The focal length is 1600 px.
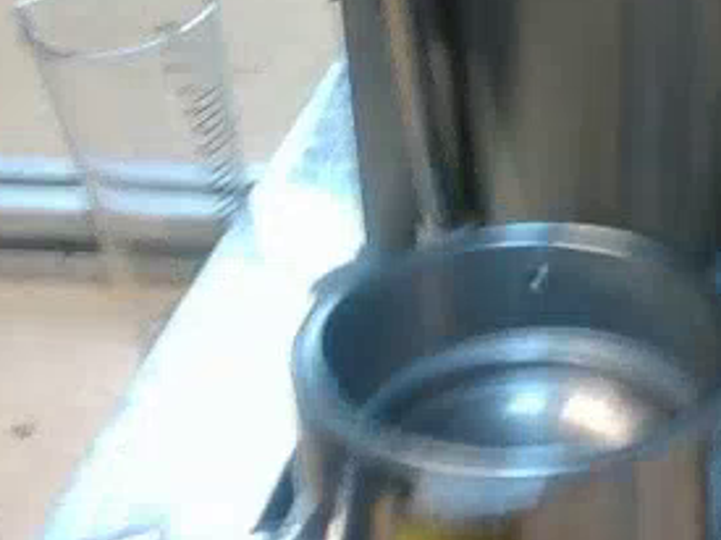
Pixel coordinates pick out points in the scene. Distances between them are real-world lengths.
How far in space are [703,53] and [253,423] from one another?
0.141 metres

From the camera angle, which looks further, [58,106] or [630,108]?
[58,106]

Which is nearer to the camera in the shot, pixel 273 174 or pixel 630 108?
pixel 630 108

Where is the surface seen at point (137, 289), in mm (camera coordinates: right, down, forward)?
(-66, 6, 490)

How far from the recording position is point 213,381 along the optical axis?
1.347ft

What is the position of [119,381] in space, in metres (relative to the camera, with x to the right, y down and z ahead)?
(-0.073, 0.034, 0.503)

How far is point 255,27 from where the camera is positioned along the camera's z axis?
0.679 metres

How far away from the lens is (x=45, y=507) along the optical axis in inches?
18.22

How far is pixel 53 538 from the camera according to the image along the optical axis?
37.5cm

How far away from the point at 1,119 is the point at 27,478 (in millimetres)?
220

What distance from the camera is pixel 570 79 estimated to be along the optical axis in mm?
354

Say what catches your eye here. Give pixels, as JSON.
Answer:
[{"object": "clear measuring glass", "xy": [140, 106]}, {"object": "holder", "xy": [533, 368]}]

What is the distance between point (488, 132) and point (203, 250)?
131 mm

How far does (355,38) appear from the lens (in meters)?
0.366

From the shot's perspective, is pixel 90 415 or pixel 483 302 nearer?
pixel 483 302

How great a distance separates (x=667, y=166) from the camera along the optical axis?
360 millimetres

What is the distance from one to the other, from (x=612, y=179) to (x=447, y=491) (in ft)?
0.612

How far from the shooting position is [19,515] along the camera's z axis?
462mm
